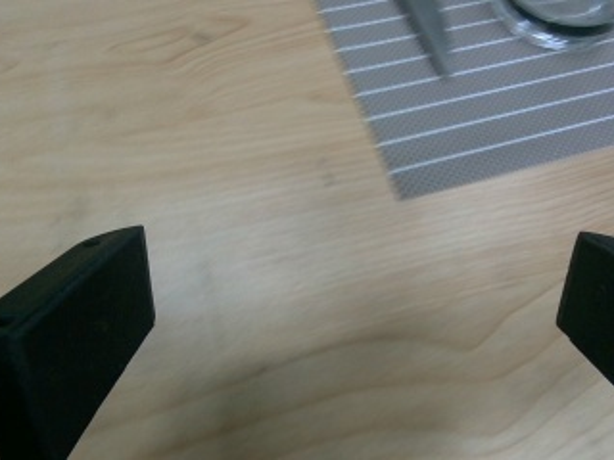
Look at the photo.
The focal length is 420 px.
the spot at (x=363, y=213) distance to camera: 15.2cm
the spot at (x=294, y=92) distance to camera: 17.4cm
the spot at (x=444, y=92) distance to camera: 17.3cm
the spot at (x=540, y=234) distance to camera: 14.8cm
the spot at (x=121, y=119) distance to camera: 17.0cm
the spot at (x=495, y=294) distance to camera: 14.0cm
